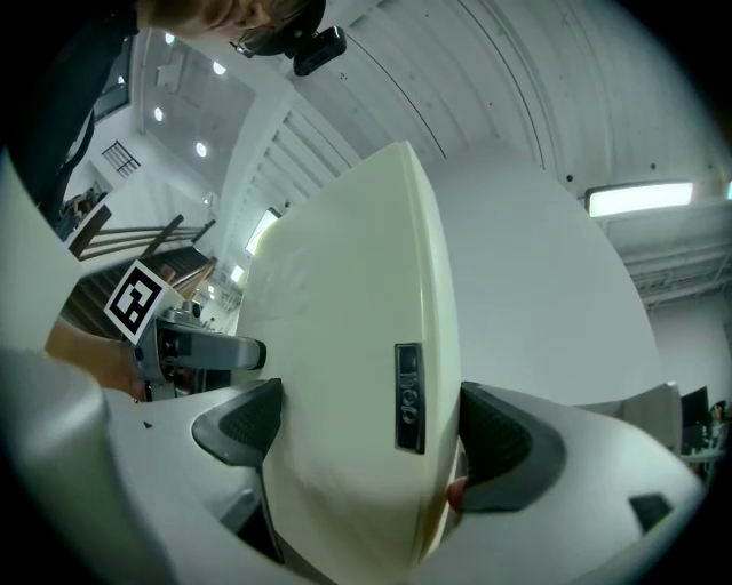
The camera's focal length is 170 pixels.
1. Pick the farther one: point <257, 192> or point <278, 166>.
Point <257, 192>.
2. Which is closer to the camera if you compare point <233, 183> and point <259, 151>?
Point <259, 151>.
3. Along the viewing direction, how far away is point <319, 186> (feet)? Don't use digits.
Six feet.
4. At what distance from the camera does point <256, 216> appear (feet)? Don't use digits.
Seven feet.
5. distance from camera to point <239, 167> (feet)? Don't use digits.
Five feet.
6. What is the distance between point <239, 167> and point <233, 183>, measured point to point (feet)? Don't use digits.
One foot.
